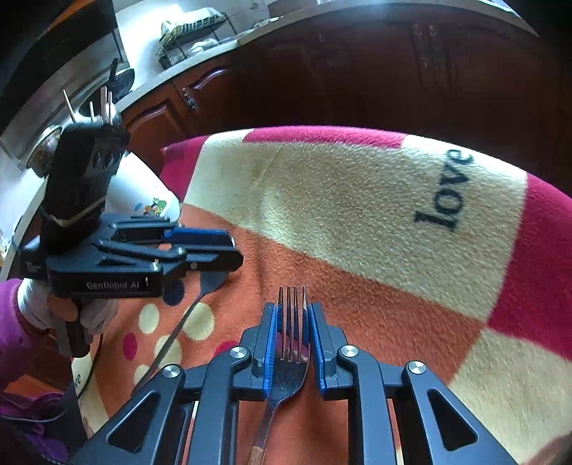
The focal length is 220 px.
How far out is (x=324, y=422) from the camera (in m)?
0.092

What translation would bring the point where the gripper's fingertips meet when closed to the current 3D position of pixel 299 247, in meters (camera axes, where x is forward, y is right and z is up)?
(0.026, 0.007, 0.041)

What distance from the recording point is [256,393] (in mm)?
65

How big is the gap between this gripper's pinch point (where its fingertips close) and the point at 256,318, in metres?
0.028

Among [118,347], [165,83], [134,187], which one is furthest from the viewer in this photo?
[165,83]

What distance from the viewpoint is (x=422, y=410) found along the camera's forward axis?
0.148 feet

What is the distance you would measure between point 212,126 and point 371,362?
103.6 cm

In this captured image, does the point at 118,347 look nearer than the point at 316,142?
No

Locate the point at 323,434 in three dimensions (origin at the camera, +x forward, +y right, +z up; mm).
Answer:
(88, 19, -97)

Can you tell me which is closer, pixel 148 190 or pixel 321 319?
pixel 321 319

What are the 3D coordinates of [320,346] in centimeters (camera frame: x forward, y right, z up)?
(8.5, 1.4, -3.8)

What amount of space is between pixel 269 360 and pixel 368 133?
5.90 inches

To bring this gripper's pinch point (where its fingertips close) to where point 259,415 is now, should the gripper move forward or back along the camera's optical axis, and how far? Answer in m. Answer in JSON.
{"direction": "back", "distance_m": 0.025}

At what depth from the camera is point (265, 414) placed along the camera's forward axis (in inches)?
4.09

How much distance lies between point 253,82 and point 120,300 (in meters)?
1.126

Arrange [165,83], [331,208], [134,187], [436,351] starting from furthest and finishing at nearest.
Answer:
[165,83] → [134,187] → [331,208] → [436,351]

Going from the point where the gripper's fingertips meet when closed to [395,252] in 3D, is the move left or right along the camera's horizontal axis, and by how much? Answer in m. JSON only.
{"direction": "right", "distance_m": 0.059}

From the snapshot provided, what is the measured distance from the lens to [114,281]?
0.089 metres

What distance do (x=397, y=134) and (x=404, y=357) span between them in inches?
5.44

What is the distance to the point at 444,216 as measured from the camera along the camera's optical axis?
0.317 ft

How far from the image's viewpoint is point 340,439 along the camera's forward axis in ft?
0.273

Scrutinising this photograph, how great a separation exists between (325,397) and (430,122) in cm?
84.5

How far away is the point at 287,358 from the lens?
0.378 feet

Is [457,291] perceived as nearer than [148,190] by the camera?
Yes

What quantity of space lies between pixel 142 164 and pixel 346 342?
29.9 cm

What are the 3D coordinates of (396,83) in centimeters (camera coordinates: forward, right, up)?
(51.0, 36.6, 57.6)

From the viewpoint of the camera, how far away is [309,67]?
2.124 ft
